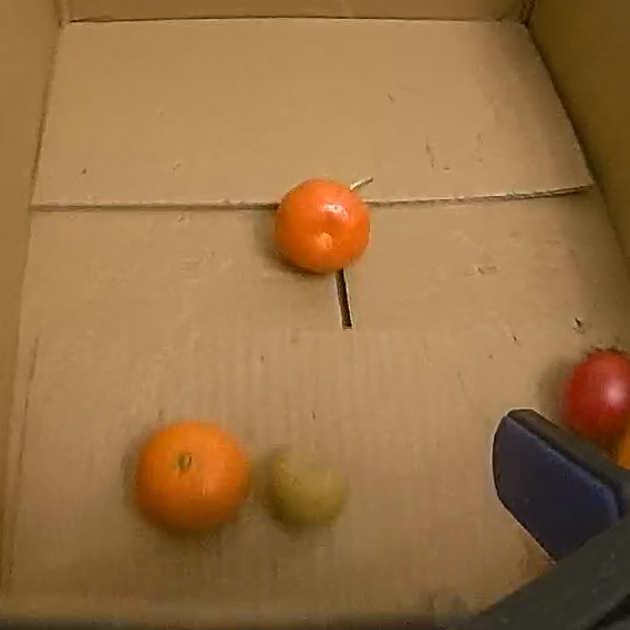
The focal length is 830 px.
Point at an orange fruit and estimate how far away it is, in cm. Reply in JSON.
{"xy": [195, 474], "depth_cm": 26.0}
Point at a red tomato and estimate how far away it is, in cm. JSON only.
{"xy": [600, 399], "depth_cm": 28.1}
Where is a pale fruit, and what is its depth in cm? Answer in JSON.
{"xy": [306, 494], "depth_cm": 26.7}
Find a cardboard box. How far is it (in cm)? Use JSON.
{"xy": [188, 39], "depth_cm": 43.7}
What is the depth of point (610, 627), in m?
0.06
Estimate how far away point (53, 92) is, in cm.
41.1
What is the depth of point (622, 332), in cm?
32.4
